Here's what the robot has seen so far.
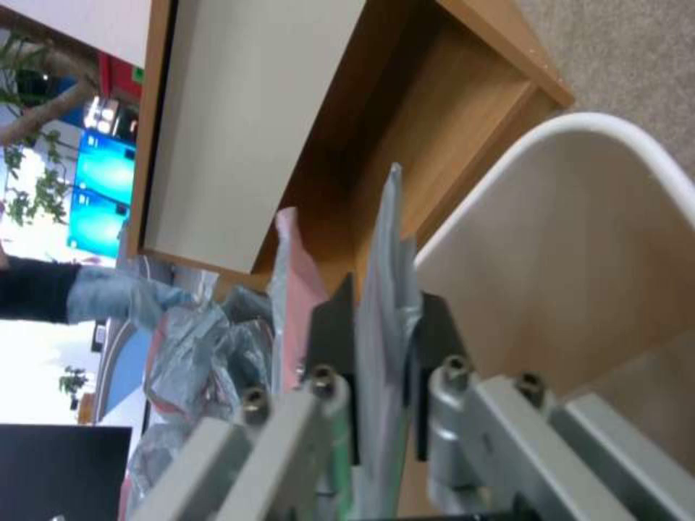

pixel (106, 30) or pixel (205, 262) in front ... Pixel (205, 262).
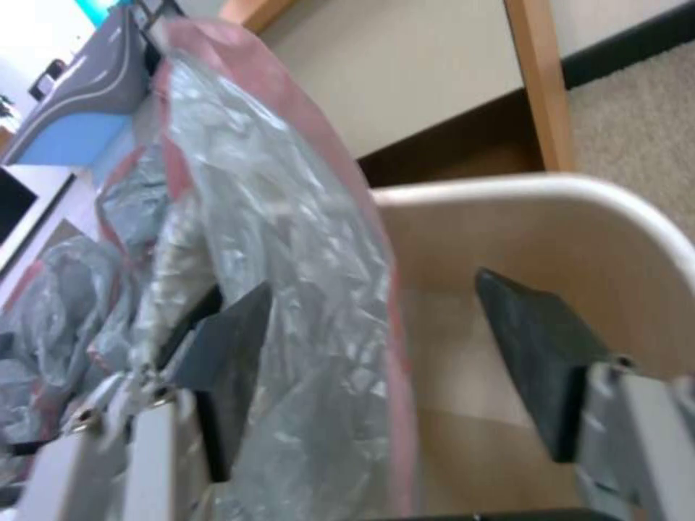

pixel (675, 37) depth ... 59 cm.
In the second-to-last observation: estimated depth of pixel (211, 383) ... 99 cm.
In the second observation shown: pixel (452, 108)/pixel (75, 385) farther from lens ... Pixel (75, 385).
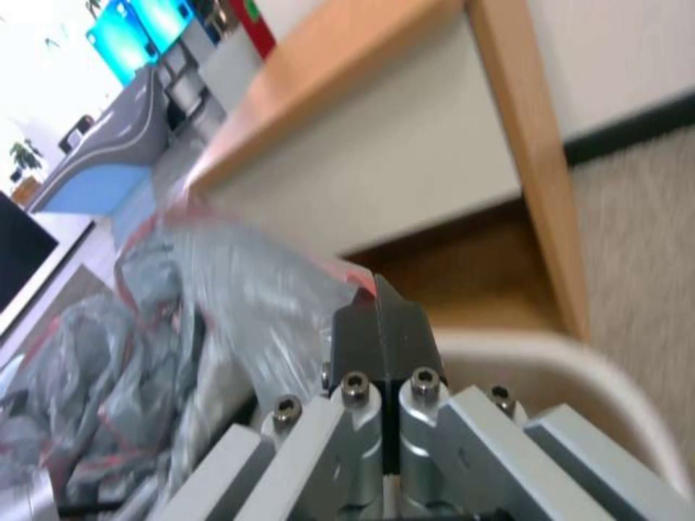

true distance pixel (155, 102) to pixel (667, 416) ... 599 cm.
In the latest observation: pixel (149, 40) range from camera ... 528 cm.
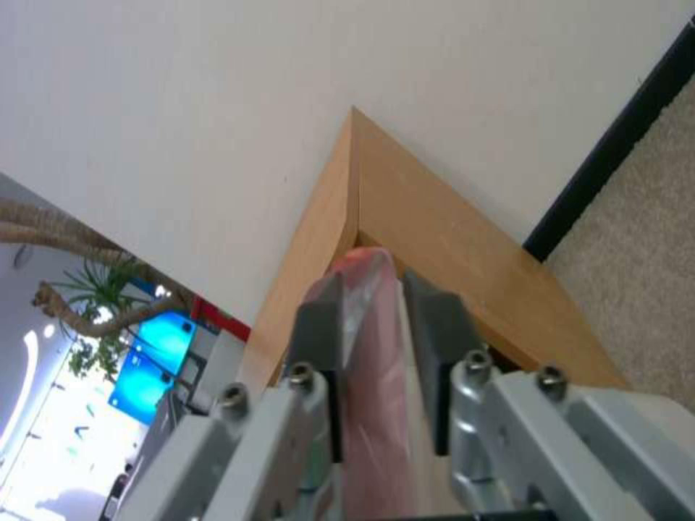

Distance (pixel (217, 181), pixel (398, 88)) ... 34 cm.
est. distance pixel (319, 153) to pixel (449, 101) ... 23 cm.
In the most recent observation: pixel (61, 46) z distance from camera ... 56 cm.
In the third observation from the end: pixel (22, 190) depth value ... 447 cm.
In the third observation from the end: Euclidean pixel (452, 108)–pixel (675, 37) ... 52 cm.
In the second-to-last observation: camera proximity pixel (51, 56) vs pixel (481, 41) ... Pixel (481, 41).
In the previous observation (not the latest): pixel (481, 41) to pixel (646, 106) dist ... 54 cm.
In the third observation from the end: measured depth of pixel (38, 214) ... 459 cm.
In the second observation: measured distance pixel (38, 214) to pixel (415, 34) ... 594 cm.
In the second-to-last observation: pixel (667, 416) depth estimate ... 42 cm.
